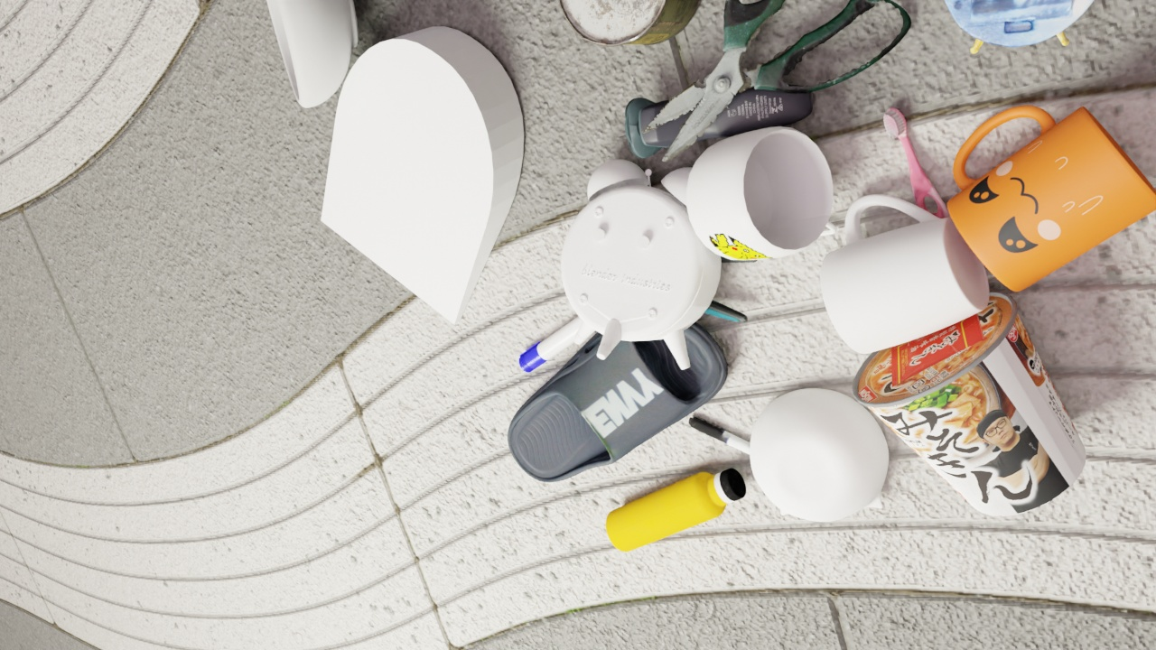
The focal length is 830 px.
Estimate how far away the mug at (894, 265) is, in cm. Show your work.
Edge pixels: (819, 276), (987, 277)
Real size across the view ≈ 12.0 cm
Size in pixels = √((987 - 819)² + (277 - 276)²) = 168 px
Distance from the camera = focal length · real size / size in pixels = 830 · 12.0 / 168 = 59.3 cm
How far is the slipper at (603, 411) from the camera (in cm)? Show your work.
Edge pixels: (513, 457), (708, 332)
Real size across the view ≈ 21.3 cm
Size in pixels = √((708 - 513)² + (457 - 332)²) = 232 px
Distance from the camera = focal length · real size / size in pixels = 830 · 21.3 / 232 = 76.2 cm
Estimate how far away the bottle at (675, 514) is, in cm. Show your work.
Edge pixels: (608, 537), (743, 480)
Real size across the view ≈ 13.7 cm
Size in pixels = √((743 - 608)² + (537 - 480)²) = 147 px
Distance from the camera = focal length · real size / size in pixels = 830 · 13.7 / 147 = 77.4 cm
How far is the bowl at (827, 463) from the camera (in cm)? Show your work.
Edge pixels: (748, 454), (889, 454)
Real size across the view ≈ 11.6 cm
Size in pixels = 889 - 748 = 141 px
Distance from the camera = focal length · real size / size in pixels = 830 · 11.6 / 141 = 68.3 cm
